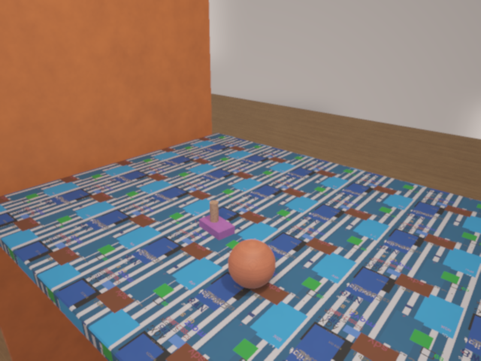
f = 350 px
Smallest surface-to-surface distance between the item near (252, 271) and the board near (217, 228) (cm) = 9.4
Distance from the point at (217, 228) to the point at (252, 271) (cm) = 17.8
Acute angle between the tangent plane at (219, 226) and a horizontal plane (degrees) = 1
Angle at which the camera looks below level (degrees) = 24
